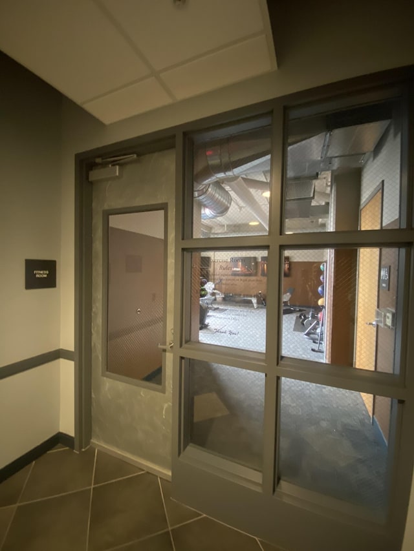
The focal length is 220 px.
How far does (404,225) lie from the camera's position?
1.16 meters

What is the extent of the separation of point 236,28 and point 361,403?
2.37 metres

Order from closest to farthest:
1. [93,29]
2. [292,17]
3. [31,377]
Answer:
[93,29] < [292,17] < [31,377]

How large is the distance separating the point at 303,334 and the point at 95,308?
1851 millimetres

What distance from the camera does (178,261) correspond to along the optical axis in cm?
158

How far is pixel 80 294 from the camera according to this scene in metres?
1.98

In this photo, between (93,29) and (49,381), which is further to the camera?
(49,381)

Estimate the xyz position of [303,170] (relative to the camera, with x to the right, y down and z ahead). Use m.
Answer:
(0.71, -0.77, 1.59)

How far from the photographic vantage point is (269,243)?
1.33 m

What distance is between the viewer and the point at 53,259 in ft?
6.57

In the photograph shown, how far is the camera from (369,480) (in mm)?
1358

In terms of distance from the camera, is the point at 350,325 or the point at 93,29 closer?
the point at 93,29

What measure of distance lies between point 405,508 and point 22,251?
3004mm

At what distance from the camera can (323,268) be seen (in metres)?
1.44

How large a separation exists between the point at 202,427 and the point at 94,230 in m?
1.98

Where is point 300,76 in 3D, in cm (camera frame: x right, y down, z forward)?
(55, -116, 126)

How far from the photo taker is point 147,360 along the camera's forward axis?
1896 millimetres

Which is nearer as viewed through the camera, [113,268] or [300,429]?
[300,429]

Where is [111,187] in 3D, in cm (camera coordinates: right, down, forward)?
(-87, -80, 197)

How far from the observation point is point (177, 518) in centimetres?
146

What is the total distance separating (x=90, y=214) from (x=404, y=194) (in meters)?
2.33

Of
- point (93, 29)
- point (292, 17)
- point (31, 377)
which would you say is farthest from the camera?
point (31, 377)

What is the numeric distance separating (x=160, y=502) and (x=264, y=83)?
2.92 meters
